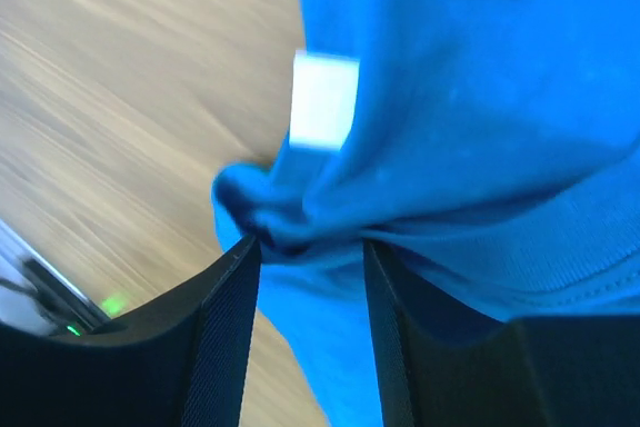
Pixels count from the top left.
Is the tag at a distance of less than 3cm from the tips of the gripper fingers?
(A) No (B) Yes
A
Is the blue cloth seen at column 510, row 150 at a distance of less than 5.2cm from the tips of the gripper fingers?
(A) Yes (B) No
B
